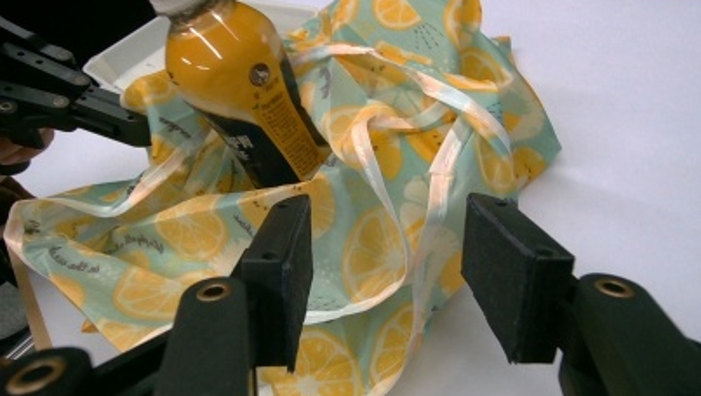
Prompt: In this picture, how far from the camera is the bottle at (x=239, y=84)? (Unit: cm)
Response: Estimated at 18.1 cm.

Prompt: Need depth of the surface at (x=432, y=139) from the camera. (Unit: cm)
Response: Approximately 17.5 cm.

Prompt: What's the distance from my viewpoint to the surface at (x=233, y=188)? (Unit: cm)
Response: The surface at (x=233, y=188) sits about 24.4 cm away.

